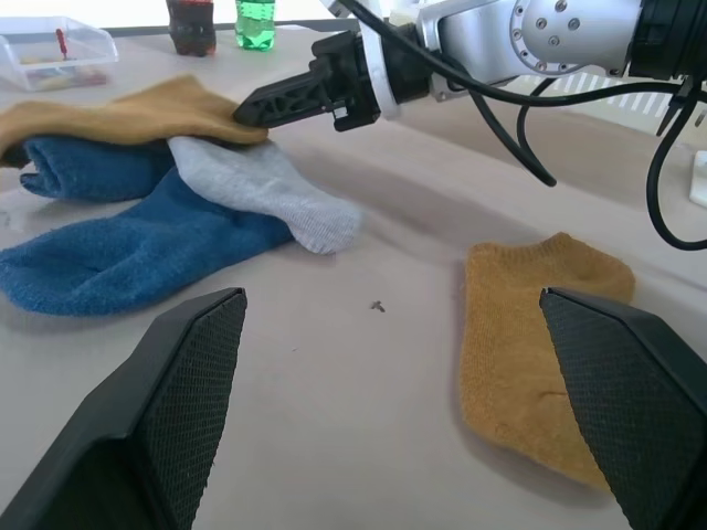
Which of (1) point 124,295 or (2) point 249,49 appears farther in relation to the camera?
(2) point 249,49

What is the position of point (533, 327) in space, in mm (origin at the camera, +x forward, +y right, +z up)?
(200, 83, -27)

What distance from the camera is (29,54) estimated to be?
445 mm

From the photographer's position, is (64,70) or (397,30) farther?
(64,70)

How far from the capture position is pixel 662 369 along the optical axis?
0.209ft

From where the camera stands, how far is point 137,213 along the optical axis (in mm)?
241

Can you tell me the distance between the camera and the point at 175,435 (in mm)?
66

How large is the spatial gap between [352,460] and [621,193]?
35.7 cm

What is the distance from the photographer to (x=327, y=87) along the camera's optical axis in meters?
0.273

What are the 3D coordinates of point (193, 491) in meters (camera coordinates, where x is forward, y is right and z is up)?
(0.072, -0.026, -0.037)

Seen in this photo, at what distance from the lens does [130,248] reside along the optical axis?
0.218 m

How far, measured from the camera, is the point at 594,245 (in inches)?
11.92

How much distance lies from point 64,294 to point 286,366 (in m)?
0.105

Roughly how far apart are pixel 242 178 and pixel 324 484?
180 millimetres

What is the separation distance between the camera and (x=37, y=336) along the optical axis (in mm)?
183

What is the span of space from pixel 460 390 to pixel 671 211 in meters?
0.307

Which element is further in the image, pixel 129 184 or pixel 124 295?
pixel 129 184

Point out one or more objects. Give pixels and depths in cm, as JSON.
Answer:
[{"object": "light grey sock", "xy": [266, 193], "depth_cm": 25.3}, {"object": "blue sock", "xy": [123, 248], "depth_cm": 21.7}]
